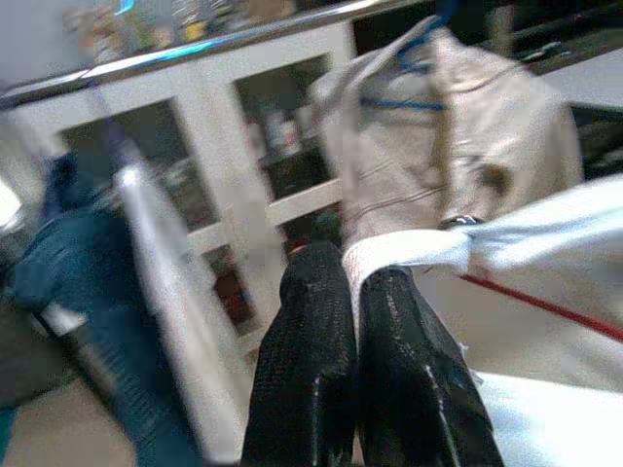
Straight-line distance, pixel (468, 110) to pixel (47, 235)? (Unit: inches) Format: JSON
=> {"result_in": 19.0}
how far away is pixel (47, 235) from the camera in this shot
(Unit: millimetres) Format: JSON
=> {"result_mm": 338}
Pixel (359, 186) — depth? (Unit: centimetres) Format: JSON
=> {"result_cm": 62.4}
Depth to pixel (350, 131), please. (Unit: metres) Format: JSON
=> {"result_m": 0.581}
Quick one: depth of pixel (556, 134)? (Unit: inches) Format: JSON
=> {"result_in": 20.0}
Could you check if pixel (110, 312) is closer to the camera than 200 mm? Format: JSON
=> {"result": false}
